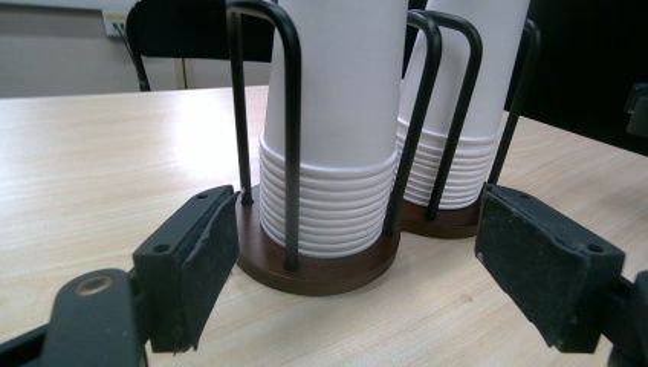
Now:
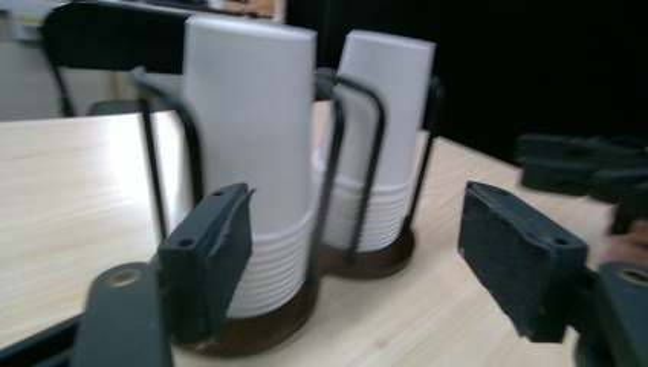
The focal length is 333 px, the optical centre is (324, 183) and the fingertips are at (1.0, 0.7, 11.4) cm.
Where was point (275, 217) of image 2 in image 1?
[360, 152]
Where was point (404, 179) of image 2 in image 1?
[492, 131]
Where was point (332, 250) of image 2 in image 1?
[411, 204]
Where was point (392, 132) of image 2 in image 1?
[482, 75]
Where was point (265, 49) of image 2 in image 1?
out of view
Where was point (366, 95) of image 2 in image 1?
[459, 29]
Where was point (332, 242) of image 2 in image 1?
[412, 196]
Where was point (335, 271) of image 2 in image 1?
[410, 228]
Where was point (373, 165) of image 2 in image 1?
[464, 109]
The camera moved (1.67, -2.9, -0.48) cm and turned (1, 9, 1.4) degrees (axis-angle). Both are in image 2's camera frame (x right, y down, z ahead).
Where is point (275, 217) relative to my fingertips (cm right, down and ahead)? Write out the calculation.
Same point in image 1: (360, 152)
Lens distortion: small
Corrected for the turn = (360, 152) rotated by (-1, -9, -1.4) degrees = (307, 158)
Disparity in y = 158 - 217 = -59 px
Pixels from centre = 158 - 183 = -25 px
Depth = (focal length × move down - pixels from centre × move ahead) / disparity = (333 × (-2.9) - (-25) × (-0.48)) / (-59) = (-965.7 - 12) / (-59) = -977.7 / (-59) = 16.6 cm
Right of the camera = (x - centre x) × depth / focal length = (275 - 324) × 16.6 / 333 = -2.4 cm
Down from the camera = (y - centre y) × depth / focal length = (217 - 183) × 16.6 / 333 = 1.7 cm
From the fingertips = (right, down, depth) - fingertips = (-2.4, 1.7, 16.6) - (1.0, 0.7, 11.4) = (-3.4, 1.0, 5.2) cm
Between the fingers? no
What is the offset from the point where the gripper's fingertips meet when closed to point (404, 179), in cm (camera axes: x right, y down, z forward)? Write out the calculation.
Same point in image 1: (492, 131)
Lens distortion: small
Corrected for the turn = (492, 131) rotated by (-1, -9, -1.4) degrees = (429, 137)
Disparity in y = 137 - 179 = -42 px
Pixels from centre = 137 - 183 = -46 px
Depth = (focal length × move down - pixels from centre × move ahead) / disparity = (333 × (-2.9) - (-46) × (-0.48)) / (-42) = (-965.7 - 22.08) / (-42) = -987.78 / (-42) = 23.5 cm
Right of the camera = (x - centre x) × depth / focal length = (404 - 324) × 23.5 / 333 = 5.6 cm
Down from the camera = (y - centre y) × depth / focal length = (179 - 183) × 23.5 / 333 = -0.3 cm
From the fingertips = (right, down, depth) - fingertips = (5.6, -0.3, 23.5) - (1.0, 0.7, 11.4) = (4.6, -1.0, 12.1) cm
Between the fingers? no
